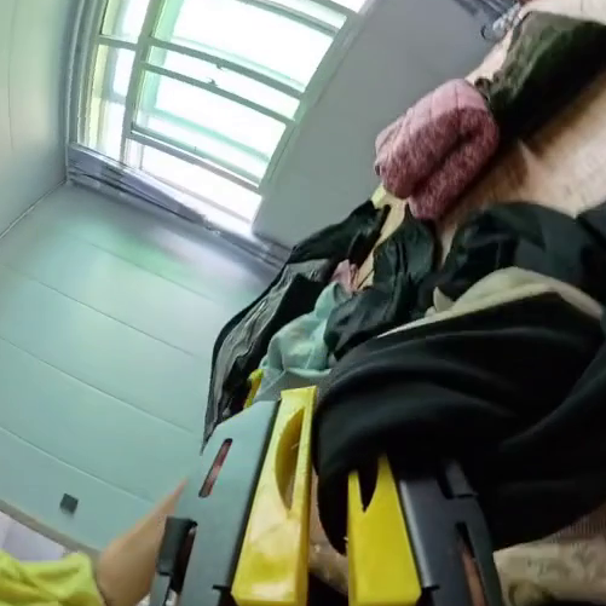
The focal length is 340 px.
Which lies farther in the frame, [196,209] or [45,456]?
[196,209]

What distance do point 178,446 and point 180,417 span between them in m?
0.237

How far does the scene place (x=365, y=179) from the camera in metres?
2.703

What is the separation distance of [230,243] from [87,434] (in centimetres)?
223.3

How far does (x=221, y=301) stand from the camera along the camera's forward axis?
10.678 ft

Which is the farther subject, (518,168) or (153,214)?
(153,214)

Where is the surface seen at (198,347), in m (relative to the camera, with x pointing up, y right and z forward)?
(-0.360, -0.920, 2.913)

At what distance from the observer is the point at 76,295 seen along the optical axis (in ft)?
9.200

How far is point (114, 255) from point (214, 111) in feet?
5.370

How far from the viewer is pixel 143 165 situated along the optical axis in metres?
3.460

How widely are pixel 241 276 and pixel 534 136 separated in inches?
122.36

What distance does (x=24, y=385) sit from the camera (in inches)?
86.57

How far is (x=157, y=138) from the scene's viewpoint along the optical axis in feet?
10.380

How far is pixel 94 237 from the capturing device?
321.7cm

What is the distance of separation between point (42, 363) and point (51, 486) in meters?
1.016

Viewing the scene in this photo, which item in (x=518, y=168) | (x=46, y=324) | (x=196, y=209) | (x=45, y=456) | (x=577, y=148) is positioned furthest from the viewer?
(x=196, y=209)

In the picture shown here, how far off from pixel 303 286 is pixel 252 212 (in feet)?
8.298

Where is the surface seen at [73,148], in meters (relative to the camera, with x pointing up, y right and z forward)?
(1.855, -2.457, 3.160)

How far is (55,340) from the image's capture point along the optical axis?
2.500 metres

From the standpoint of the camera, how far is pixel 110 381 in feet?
8.108

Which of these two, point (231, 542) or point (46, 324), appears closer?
point (231, 542)

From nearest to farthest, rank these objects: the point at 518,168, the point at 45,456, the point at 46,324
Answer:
the point at 518,168 < the point at 45,456 < the point at 46,324

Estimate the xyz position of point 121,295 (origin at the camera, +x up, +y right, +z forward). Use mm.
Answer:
(149, -1670, 2952)
